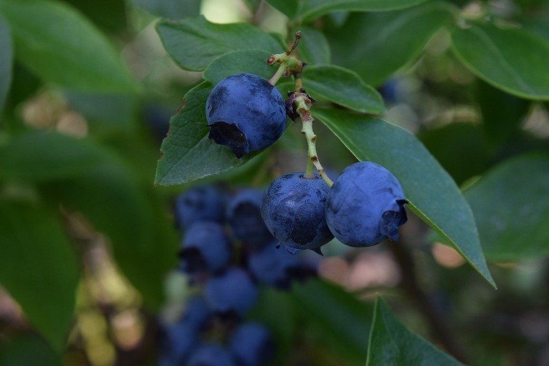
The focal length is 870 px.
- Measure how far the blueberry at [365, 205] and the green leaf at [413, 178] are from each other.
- 0.8 inches
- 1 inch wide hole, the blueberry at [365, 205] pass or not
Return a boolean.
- true
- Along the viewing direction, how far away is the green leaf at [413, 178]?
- 5.6 inches
